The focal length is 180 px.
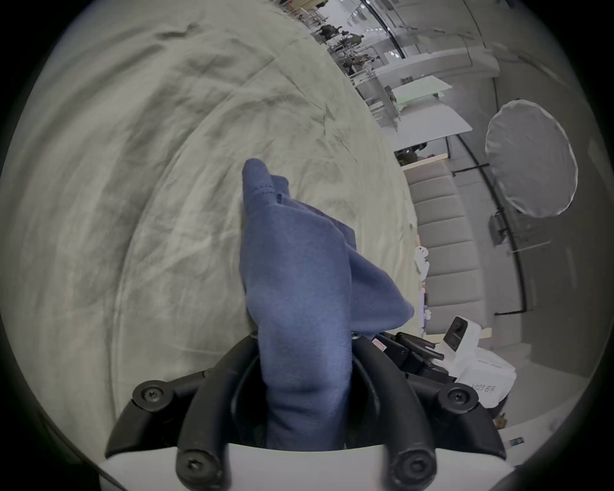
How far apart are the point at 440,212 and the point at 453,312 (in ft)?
1.88

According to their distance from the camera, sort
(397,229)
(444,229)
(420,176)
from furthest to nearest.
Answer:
1. (420,176)
2. (444,229)
3. (397,229)

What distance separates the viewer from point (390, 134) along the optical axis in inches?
103.96

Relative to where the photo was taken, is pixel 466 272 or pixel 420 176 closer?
pixel 466 272

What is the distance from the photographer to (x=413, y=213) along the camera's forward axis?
972 millimetres

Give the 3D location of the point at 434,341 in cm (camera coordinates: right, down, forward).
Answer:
(67.4, 50.6, 72.5)

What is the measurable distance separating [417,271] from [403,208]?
267 mm

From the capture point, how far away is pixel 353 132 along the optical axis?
33.5cm

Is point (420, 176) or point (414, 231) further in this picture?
point (420, 176)

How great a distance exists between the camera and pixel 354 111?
0.42m

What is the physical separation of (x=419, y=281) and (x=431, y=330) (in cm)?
32.3

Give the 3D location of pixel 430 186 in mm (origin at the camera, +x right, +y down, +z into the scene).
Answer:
(807, -388, 972)

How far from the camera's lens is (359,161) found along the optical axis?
1.024ft

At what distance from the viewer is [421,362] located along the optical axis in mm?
140

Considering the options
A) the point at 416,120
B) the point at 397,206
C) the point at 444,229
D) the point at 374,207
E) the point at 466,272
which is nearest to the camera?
the point at 374,207

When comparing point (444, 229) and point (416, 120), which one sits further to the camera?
point (416, 120)

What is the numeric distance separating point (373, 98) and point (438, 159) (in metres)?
3.99

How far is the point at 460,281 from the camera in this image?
71.5 centimetres

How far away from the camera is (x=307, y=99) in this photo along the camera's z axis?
19.7 centimetres

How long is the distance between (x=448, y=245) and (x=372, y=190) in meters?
0.82

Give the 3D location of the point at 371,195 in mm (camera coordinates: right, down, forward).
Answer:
(120, -96, 320)

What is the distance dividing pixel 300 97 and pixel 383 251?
0.29 meters

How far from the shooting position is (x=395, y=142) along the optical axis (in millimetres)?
2464
